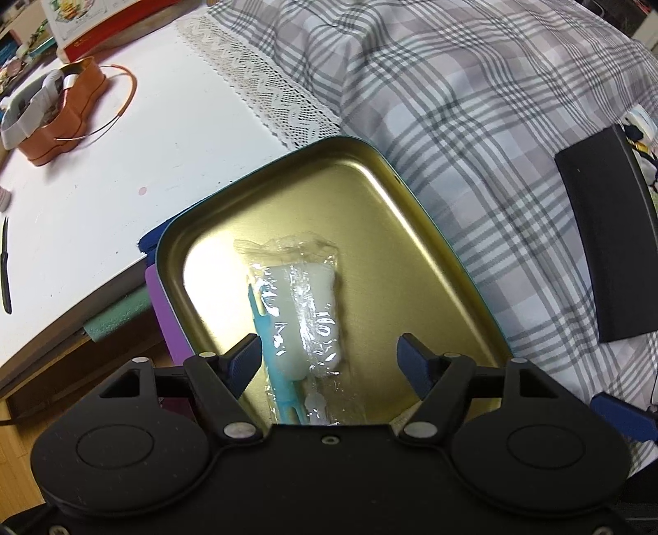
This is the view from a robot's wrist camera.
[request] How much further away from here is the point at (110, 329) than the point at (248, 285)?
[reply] Approx. 7.0 cm
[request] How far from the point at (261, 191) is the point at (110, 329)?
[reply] Approx. 24.5 cm
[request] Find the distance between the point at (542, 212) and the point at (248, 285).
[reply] Approx. 22.5 cm
